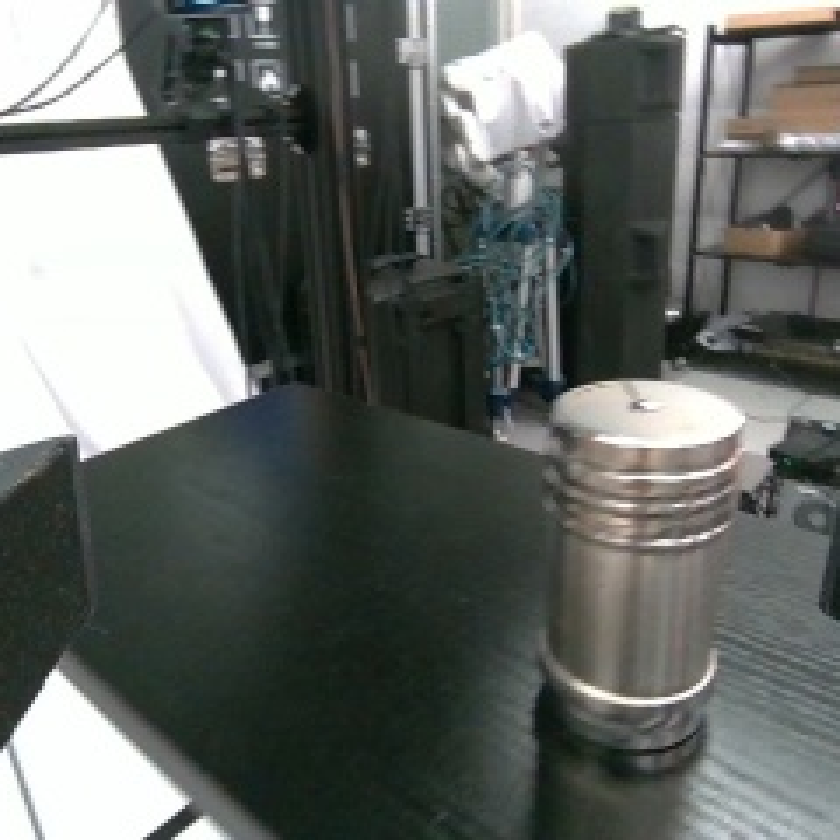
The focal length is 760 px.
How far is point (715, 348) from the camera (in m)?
2.926
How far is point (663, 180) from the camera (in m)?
2.319
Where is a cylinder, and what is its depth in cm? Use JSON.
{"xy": [645, 435], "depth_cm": 15.6}
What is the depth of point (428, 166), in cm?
257.9
